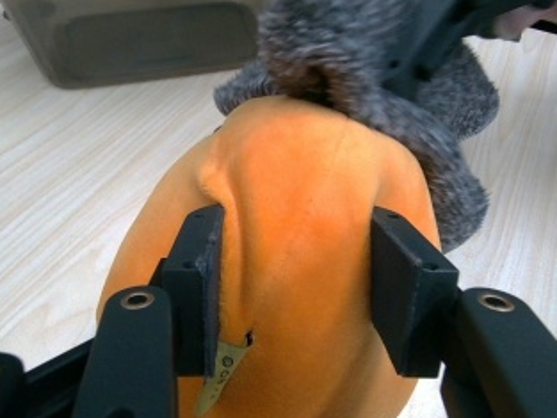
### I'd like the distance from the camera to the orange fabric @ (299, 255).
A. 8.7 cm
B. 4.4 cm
A

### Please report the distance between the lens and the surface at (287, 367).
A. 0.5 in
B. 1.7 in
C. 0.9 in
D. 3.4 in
D

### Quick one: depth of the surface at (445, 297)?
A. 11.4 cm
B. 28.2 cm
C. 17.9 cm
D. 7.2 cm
D

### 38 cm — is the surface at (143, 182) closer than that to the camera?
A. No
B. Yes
B

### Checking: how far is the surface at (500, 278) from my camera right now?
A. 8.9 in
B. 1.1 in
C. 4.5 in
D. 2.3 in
A

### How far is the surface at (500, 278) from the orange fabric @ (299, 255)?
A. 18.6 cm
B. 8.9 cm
A

